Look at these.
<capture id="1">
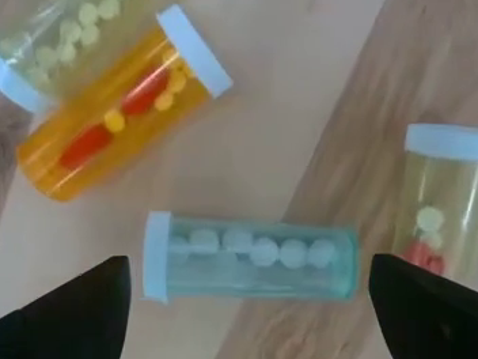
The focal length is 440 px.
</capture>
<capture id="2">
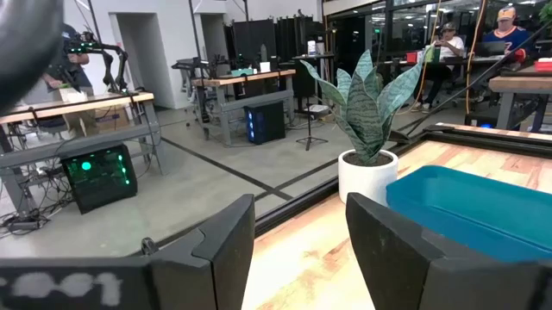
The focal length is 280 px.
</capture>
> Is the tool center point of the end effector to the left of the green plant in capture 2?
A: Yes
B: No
A
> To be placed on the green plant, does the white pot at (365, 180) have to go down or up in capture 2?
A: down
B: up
B
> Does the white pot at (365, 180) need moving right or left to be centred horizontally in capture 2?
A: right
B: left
B
